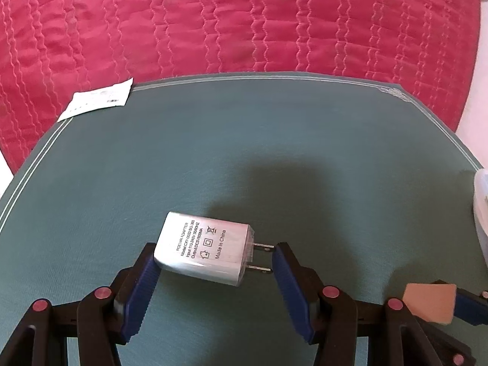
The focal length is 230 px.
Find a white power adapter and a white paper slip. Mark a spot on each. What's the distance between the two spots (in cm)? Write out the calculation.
White power adapter: at (214, 250), depth ≈ 10.4 cm
White paper slip: at (113, 95), depth ≈ 37.9 cm
Offset across the image ≈ 27.9 cm
Depth offset = 37.9 - 10.4 = 27.5 cm
Straight-line distance = √(offset across the image² + depth offset²) = √(27.9² + 27.5²) = 39.2 cm
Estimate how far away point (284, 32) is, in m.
0.396
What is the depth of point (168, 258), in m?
0.103
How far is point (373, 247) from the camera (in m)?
0.151
